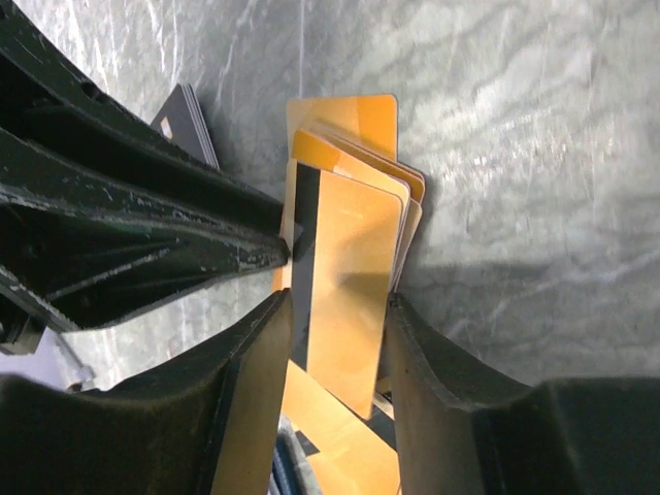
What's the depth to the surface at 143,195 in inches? 5.6 in
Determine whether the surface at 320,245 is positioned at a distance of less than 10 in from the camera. yes
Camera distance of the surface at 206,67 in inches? 8.2 in
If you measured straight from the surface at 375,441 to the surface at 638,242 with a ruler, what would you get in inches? 4.6 in
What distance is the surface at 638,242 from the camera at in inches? 3.7 in
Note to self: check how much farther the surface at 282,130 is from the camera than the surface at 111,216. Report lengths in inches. 1.7 in
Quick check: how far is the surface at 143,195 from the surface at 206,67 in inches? 3.7 in
